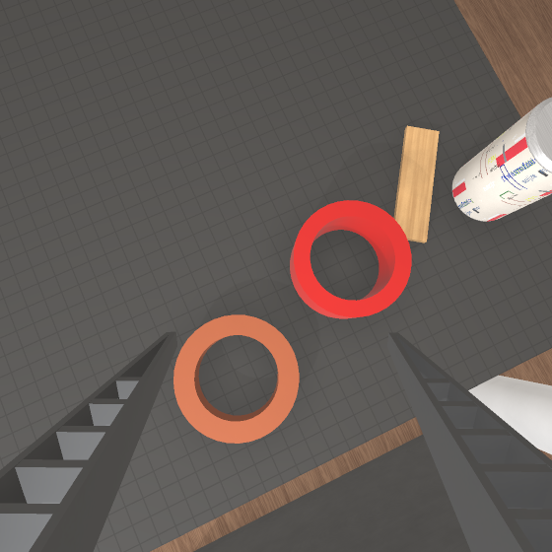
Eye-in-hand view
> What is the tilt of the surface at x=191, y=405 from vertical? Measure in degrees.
Around 90°.
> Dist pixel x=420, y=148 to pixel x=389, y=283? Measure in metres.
Around 0.16m.
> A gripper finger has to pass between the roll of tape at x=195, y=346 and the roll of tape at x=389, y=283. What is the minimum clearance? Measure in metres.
Around 0.04m.
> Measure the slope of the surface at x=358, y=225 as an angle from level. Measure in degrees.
Around 90°.
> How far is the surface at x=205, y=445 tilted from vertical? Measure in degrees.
Around 90°.
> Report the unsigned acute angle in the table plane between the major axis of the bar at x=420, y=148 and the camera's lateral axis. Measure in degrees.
Around 81°.
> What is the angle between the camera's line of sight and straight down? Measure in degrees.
Around 8°.
